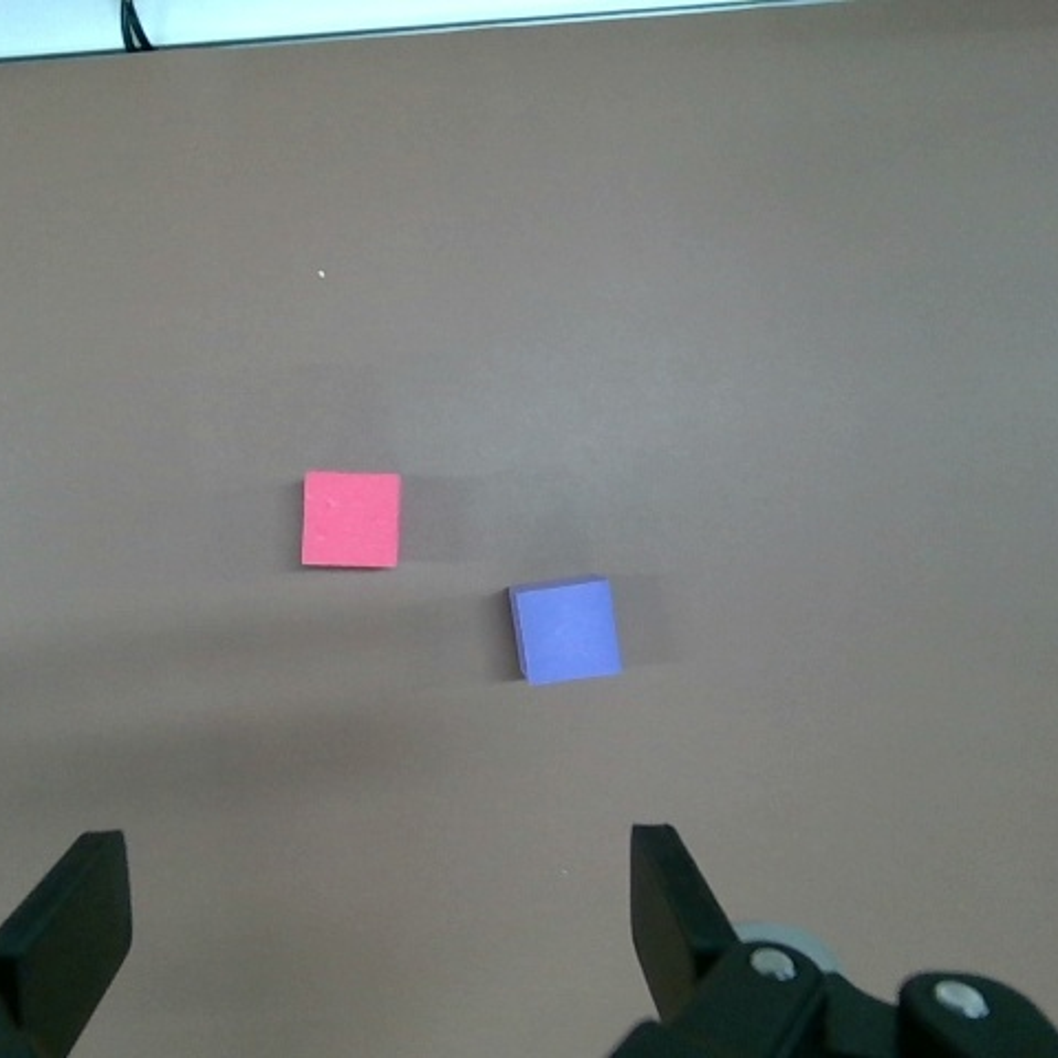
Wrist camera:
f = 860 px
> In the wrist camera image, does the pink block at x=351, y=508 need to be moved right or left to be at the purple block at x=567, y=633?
Right.
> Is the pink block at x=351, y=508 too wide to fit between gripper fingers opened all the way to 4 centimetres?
Yes.
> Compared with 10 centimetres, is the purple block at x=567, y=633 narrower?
Yes.
